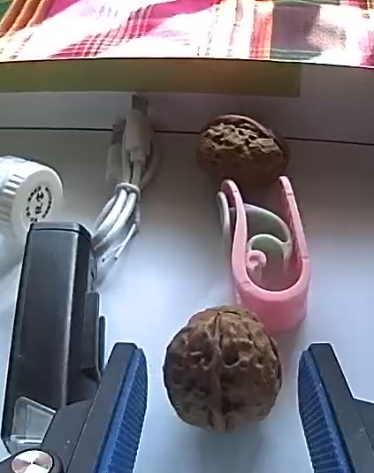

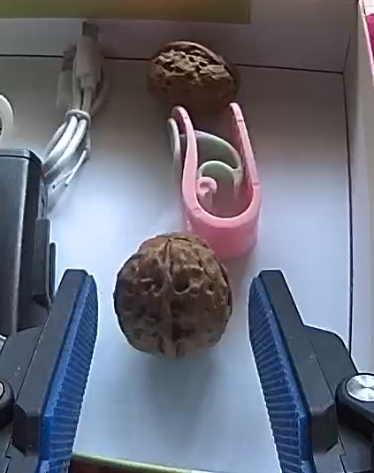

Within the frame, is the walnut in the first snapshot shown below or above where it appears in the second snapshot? Below.
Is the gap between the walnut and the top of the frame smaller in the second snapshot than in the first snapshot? Yes.
